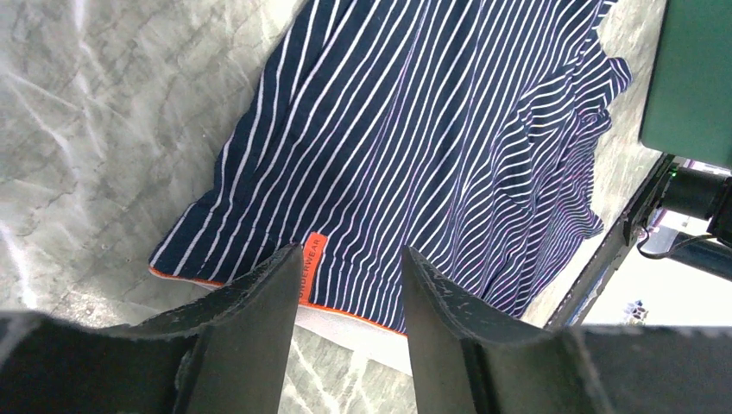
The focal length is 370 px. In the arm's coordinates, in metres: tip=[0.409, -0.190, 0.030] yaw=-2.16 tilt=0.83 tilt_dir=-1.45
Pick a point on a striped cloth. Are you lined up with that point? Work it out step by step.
Striped cloth: pixel (413, 141)
Where the gripper would land if lowered straight down: (327, 238)
Error right in the picture ≈ 0.048 m
Error up in the picture ≈ 0.037 m
Picture right, in the arm's axes = (cos(yaw), sin(yaw)) = (cos(-2.16), sin(-2.16)) = (-0.556, -0.831)
Picture up, in the arm's axes = (-sin(yaw), cos(yaw)) = (0.831, -0.556)
Move = error right × picture right + error up × picture up = 0.048 × (-0.556, -0.831) + 0.037 × (0.831, -0.556) = (0.004, -0.060) m
Target = tip + move = (0.409, -0.190) + (0.004, -0.060) = (0.413, -0.250) m
Distance to move = √(0.004² + (-0.060)²) = 0.060 m
Lined up (within 0.02 m)? 0.060 ≥ 0.02, so no
